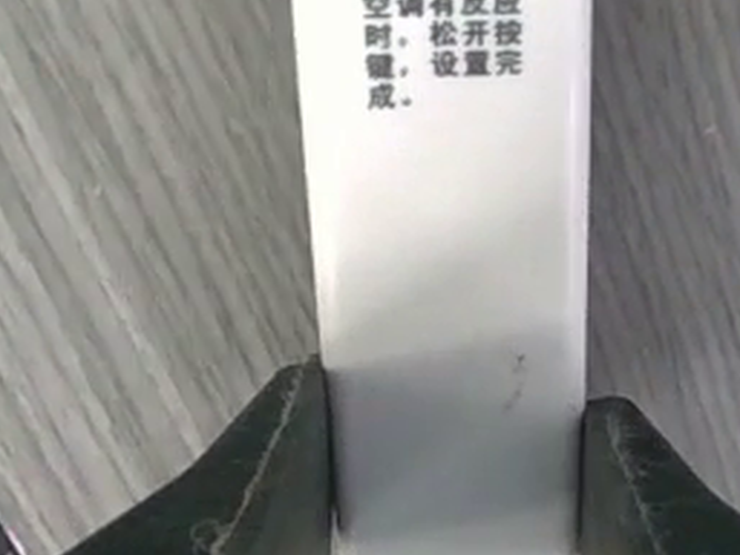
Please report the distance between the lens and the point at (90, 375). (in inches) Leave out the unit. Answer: 6.5
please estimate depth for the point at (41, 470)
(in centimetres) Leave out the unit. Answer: 17.2
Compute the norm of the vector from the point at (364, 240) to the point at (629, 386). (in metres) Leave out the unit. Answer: 0.054
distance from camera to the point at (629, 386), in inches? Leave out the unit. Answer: 6.5
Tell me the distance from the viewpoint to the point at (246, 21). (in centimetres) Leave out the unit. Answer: 14.5
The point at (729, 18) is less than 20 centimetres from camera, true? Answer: yes
